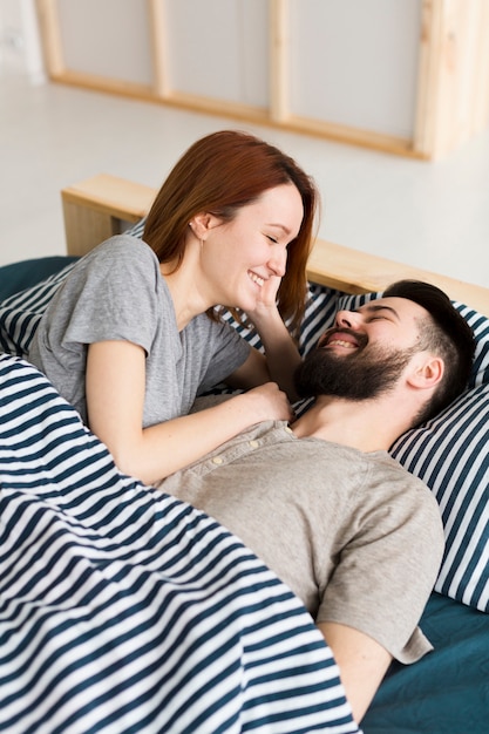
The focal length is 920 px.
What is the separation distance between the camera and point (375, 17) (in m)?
3.84

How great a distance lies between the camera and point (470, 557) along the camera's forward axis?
1.50 metres

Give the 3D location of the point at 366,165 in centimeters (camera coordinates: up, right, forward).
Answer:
(87, 53, 398)

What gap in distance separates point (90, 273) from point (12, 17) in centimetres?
412

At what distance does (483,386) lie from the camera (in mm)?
1716

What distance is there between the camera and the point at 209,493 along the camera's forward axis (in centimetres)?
147

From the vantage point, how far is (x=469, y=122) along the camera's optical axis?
163 inches

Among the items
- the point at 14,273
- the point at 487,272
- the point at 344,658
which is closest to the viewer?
the point at 344,658

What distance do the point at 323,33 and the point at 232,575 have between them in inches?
130

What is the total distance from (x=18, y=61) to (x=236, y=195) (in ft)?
13.4

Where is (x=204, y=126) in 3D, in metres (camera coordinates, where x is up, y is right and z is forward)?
(1.17, -0.19, 4.49)

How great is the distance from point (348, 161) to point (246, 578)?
121 inches

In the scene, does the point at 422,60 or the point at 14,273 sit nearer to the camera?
the point at 14,273

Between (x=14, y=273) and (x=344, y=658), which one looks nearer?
(x=344, y=658)

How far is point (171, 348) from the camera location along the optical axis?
1608mm

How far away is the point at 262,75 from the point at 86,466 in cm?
331

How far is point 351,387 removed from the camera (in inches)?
63.6

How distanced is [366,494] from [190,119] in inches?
137

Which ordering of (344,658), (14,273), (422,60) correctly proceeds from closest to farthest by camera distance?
1. (344,658)
2. (14,273)
3. (422,60)

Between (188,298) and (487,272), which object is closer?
(188,298)

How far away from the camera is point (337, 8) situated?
155 inches

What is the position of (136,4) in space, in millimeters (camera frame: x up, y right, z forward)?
(1809, -538, 4594)

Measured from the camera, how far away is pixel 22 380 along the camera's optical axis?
5.02 feet
